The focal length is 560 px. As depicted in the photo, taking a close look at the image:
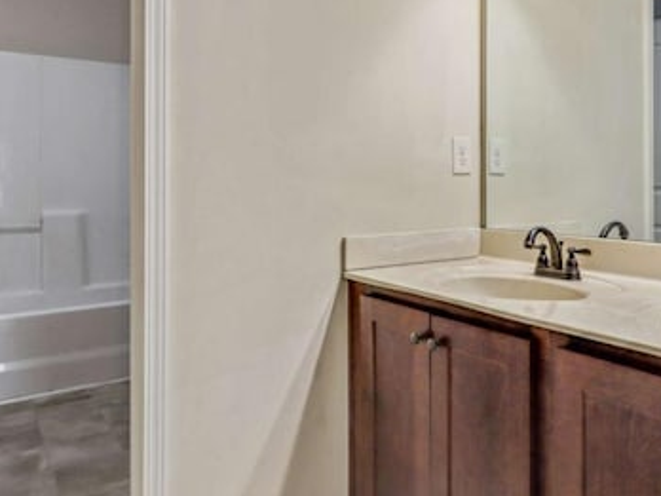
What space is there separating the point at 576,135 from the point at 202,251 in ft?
3.86

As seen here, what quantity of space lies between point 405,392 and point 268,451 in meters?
0.41

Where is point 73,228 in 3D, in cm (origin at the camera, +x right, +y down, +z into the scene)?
(-156, -14, 374)

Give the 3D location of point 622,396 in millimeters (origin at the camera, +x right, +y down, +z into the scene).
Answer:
(490, 248, 914)

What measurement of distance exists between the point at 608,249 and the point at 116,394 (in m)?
2.53

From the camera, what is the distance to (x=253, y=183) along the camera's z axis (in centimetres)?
148

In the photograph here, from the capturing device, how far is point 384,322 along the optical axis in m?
1.49

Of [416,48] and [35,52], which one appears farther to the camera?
[35,52]

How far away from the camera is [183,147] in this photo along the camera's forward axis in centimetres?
138

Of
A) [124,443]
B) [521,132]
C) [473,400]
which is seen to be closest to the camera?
[473,400]

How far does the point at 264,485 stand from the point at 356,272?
59 centimetres

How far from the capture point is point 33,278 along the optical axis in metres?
3.68

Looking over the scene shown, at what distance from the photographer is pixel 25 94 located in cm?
354

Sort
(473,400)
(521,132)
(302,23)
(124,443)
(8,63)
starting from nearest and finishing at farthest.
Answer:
(473,400) < (302,23) < (521,132) < (124,443) < (8,63)

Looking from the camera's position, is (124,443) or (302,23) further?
(124,443)

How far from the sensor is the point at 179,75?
136 centimetres

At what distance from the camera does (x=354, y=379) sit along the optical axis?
165cm

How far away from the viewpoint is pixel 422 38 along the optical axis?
1691mm

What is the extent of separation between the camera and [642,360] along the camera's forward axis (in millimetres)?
887

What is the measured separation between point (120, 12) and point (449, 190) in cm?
290

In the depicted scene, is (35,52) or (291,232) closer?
(291,232)

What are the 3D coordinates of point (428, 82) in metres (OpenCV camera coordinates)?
(0.31, -0.53, 1.72)

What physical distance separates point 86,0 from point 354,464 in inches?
131
